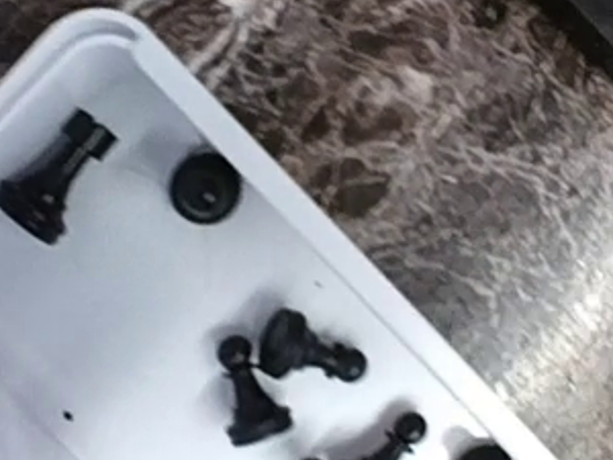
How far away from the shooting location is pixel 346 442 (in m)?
0.17

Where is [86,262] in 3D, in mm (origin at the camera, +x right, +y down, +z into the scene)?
(-50, 8, 155)

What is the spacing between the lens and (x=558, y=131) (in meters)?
0.17

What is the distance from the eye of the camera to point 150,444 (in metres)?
0.16

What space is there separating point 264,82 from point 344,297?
0.05 m

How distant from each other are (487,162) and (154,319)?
0.09 meters

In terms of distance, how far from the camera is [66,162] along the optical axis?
0.14 metres

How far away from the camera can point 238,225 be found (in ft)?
0.52

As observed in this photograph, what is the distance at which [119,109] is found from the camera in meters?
0.15

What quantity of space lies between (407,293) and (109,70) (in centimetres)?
8.5

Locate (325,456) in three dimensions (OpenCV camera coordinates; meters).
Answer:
(0.005, 0.055, 0.165)

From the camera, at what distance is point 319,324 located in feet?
0.53

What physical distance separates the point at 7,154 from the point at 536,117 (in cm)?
12.4

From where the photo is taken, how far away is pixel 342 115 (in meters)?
0.16

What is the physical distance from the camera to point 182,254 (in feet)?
0.51

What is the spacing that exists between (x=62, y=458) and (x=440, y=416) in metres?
0.09

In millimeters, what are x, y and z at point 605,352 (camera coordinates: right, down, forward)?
(80, 33, 174)

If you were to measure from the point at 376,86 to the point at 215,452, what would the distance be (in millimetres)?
94

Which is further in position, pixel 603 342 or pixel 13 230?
pixel 603 342
